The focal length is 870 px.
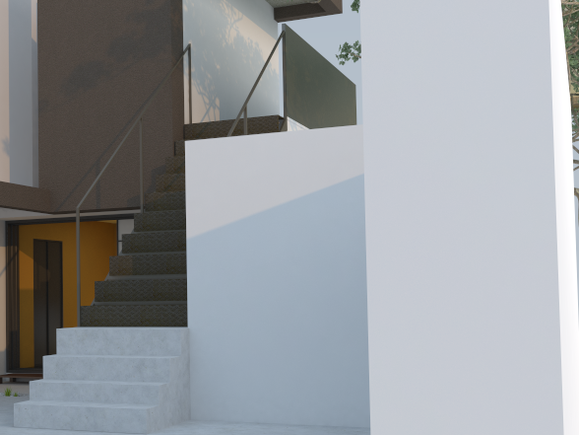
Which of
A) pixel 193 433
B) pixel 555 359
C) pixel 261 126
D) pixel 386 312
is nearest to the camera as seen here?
pixel 555 359

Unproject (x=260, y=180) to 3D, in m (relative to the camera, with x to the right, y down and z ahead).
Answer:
(-0.23, -0.29, 6.82)

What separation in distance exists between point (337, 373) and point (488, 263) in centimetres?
436

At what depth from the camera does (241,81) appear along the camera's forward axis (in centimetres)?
1157

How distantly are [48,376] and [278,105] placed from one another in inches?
274

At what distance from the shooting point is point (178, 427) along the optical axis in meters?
6.45

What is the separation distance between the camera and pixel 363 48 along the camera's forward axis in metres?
2.44

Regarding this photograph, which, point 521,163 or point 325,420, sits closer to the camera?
point 521,163

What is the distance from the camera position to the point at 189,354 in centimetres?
690

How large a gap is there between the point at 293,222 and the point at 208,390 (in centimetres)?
150

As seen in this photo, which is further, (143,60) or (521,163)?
(143,60)

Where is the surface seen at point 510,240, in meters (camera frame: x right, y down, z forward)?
(0.56, 0.06, 2.28)

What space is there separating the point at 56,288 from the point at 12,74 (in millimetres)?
2982

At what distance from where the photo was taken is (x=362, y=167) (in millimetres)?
6572

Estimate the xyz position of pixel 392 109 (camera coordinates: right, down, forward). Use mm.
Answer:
(276, -289, 2401)

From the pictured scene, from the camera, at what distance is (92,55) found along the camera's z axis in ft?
32.4

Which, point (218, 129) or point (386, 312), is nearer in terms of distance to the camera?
point (386, 312)

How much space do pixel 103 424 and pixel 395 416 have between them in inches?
172

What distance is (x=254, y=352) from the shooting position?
6733mm

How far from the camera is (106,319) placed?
7369mm

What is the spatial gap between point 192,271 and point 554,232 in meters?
4.94

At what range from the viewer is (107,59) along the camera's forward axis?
9.80m

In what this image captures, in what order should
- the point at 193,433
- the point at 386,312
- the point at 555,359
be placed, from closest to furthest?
the point at 555,359 → the point at 386,312 → the point at 193,433
